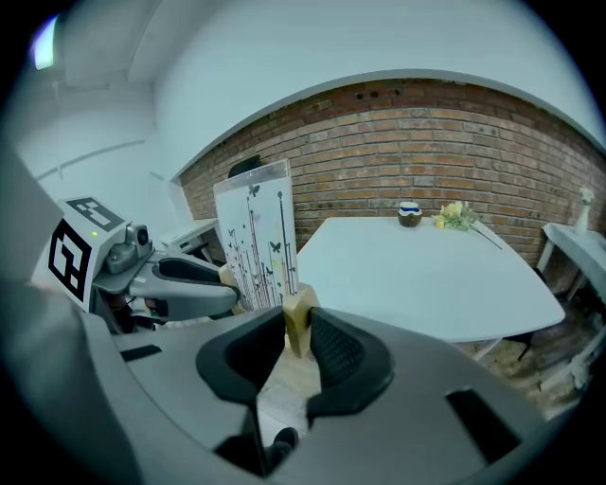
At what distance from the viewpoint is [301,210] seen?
0.985 metres

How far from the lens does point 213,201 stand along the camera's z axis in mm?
1414

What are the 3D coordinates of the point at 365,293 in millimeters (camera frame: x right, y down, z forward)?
(137, 116, 286)

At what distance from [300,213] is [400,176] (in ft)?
2.145

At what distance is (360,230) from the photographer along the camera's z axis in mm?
569

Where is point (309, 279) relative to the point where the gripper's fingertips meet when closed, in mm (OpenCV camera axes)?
(26, 51, 257)

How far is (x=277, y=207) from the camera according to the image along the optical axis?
0.092 m

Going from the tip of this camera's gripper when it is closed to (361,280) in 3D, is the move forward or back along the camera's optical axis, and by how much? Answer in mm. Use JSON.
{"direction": "forward", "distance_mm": 216}

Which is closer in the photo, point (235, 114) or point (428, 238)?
point (428, 238)

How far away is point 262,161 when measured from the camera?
3.093 ft

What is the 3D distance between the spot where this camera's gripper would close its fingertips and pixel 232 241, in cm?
7.6

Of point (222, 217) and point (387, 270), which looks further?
point (387, 270)

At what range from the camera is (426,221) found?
0.521 m

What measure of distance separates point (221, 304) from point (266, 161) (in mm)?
1036

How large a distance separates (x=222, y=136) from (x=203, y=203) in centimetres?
96.9

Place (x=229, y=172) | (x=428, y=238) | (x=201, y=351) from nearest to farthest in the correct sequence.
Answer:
(x=201, y=351) < (x=428, y=238) < (x=229, y=172)

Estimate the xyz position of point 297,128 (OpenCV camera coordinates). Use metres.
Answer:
(-0.024, -0.669, 0.736)

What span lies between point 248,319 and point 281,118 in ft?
3.450

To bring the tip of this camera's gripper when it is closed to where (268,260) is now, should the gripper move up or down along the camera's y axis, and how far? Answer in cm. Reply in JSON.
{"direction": "up", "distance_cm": 3.8}

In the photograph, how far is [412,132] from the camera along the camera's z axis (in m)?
0.497

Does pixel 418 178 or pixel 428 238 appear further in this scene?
pixel 418 178

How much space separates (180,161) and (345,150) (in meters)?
1.687

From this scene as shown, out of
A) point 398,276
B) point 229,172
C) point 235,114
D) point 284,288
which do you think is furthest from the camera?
point 229,172

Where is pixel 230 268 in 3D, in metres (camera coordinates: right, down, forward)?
(-0.070, 0.028, 0.131)

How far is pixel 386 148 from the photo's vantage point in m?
0.593

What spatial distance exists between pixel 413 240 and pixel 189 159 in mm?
1815

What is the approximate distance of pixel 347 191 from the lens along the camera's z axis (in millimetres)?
789
